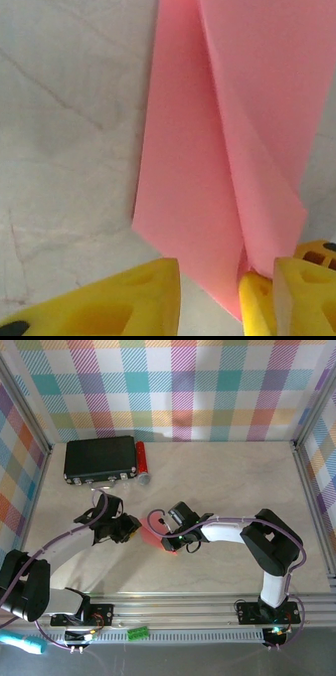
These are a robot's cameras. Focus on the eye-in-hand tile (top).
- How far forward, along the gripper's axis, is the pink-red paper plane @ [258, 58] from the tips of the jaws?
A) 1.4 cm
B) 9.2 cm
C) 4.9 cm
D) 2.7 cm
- B
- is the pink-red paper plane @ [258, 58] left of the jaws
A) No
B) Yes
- A
